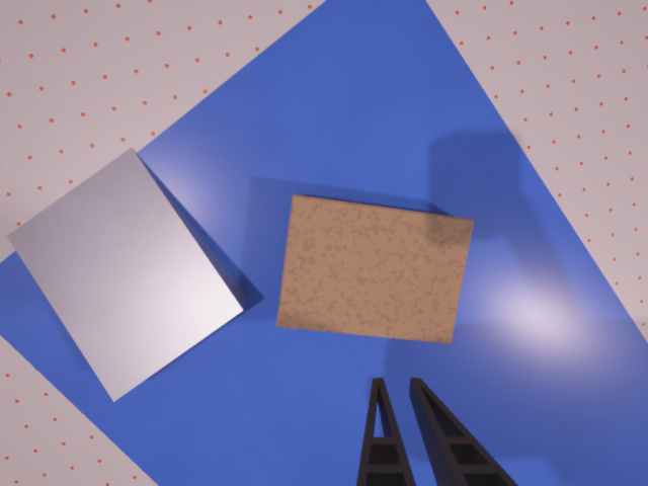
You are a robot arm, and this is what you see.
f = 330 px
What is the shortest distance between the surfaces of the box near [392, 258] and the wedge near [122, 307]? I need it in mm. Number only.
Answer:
14
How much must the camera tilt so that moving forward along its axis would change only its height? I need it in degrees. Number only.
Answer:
9
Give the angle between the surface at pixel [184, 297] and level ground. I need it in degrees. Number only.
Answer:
12
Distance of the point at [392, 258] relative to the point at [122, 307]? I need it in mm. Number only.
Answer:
109
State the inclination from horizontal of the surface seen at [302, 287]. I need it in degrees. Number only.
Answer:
0
